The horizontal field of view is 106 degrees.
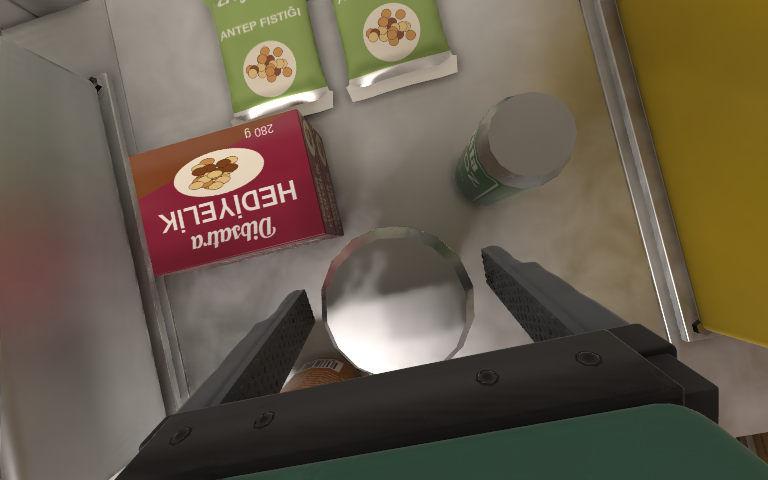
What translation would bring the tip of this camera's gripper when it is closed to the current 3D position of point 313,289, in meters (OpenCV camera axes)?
(-0.083, 0.024, 0.133)

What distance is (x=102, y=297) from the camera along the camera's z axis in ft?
0.93

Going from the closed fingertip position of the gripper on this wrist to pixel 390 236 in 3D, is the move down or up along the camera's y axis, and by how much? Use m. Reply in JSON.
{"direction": "up", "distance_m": 0.031}

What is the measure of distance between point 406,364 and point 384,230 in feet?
0.24

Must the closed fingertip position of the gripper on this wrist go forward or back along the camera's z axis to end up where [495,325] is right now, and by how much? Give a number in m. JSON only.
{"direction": "forward", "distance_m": 0.115}

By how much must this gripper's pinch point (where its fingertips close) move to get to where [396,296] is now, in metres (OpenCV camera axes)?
(0.000, 0.001, -0.025)

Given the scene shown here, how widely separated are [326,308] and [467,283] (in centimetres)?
8.0

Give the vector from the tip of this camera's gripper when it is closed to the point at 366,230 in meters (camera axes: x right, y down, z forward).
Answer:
(-0.025, -0.039, 0.128)

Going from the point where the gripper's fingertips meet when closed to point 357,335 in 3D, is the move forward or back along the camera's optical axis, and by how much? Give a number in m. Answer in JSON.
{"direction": "back", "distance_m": 0.023}

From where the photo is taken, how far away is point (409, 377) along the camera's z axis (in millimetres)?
68

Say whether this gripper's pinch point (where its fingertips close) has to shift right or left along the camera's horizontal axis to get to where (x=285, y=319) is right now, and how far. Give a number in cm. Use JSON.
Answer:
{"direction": "left", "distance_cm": 5.7}

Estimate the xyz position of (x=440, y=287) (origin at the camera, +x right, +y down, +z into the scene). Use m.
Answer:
(0.030, 0.025, 0.156)

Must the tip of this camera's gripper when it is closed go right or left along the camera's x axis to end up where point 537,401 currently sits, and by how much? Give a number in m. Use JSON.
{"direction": "right", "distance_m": 0.021}

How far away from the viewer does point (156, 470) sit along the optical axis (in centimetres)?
6.0

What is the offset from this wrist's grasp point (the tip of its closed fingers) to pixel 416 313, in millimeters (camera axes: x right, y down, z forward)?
(11, 10, -26)

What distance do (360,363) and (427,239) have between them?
0.253 ft

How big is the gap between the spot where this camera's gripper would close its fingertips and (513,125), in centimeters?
12.7

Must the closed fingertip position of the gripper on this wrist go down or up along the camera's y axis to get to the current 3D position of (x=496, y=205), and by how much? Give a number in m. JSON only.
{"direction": "up", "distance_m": 0.064}

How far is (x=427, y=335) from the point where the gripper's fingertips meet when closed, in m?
0.04

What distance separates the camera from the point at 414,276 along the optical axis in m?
0.16
